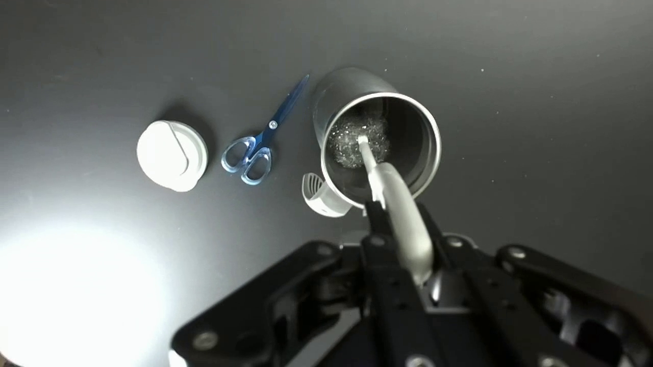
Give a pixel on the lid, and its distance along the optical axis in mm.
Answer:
(165, 156), 475 mm

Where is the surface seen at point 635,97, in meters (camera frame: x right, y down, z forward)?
(0.402, -0.116, 0.490)

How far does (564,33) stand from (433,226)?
448 millimetres

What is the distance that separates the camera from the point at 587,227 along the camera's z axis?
55.7cm

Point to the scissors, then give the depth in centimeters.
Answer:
(265,134), 48.2 centimeters

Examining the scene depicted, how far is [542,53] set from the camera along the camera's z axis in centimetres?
46.6

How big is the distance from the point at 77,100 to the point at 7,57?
85 millimetres

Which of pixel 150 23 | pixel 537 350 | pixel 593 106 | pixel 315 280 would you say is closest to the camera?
pixel 537 350

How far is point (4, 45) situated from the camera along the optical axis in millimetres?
438

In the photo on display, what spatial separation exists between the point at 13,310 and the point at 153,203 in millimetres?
294

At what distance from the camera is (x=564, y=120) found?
49.7 centimetres

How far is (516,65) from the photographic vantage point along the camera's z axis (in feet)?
1.540

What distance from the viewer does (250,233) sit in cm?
53.8

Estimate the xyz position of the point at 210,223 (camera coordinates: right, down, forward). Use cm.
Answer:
(-16.7, 5.4, 53.0)

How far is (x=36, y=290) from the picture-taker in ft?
1.835

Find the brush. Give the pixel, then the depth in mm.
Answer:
(396, 197), 156 mm

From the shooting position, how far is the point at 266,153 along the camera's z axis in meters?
0.490

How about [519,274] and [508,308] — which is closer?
[508,308]

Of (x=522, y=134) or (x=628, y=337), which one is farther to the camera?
(x=522, y=134)

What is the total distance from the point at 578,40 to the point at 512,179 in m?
0.188
